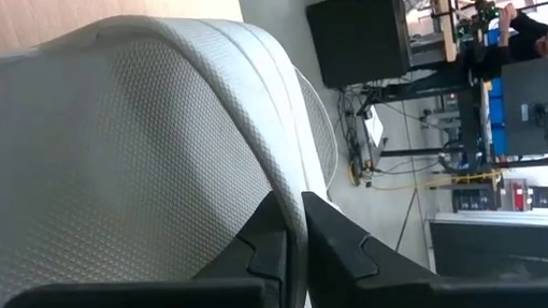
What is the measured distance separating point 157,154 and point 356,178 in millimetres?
3098

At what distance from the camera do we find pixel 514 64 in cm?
250.3

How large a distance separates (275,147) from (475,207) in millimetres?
6188

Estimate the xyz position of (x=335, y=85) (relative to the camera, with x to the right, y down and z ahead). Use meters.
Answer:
(0.470, -0.529, 2.680)

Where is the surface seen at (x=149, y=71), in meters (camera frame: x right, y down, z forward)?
(-0.040, -0.027, 0.111)

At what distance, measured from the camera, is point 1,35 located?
10.2cm

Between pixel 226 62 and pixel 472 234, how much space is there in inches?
229.04

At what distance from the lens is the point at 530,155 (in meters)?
2.649

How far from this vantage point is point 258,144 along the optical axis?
9.0cm

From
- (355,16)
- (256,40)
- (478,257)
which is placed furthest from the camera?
(478,257)

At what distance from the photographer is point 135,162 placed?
110 millimetres

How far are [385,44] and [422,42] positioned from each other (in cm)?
50.8

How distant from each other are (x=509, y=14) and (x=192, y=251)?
3343 millimetres

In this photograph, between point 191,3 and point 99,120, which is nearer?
point 99,120

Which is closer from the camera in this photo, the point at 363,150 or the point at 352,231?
the point at 352,231

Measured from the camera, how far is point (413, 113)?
185.52 inches

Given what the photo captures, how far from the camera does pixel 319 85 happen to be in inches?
104.23

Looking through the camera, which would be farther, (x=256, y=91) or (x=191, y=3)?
(x=191, y=3)

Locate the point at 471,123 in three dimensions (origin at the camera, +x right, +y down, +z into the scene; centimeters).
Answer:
(155.7, -24.0, 277.9)

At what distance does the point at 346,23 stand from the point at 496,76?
1.263 m

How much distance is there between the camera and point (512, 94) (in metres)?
2.570

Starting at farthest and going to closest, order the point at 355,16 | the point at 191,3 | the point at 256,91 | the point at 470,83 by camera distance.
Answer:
the point at 470,83 → the point at 355,16 → the point at 191,3 → the point at 256,91

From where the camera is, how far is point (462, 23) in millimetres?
2726
